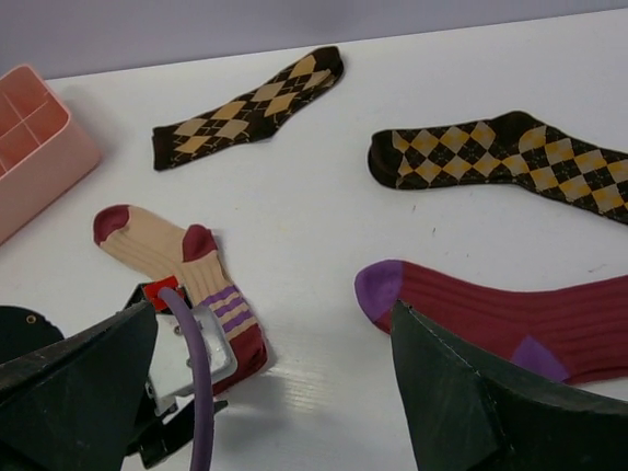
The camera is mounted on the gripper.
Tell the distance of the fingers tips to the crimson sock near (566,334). Approximately 13.2 inches.
